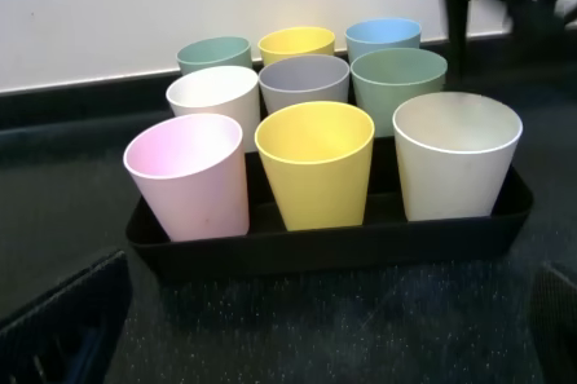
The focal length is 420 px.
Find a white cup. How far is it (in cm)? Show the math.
Location: (458, 129)
Edges: (455, 94), (464, 216)
Apparent size = √((464 - 455)² + (216 - 94)²) = 122 px
Real size ≈ 8.0 cm
Distance = focal length × real size / apparent size = 420 × 8.0 / 122 = 27.5 cm
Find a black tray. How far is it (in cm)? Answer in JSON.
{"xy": [391, 241], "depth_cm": 26.8}
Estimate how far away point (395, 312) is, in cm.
25.4
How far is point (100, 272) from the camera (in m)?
0.085
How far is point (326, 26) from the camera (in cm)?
47.4
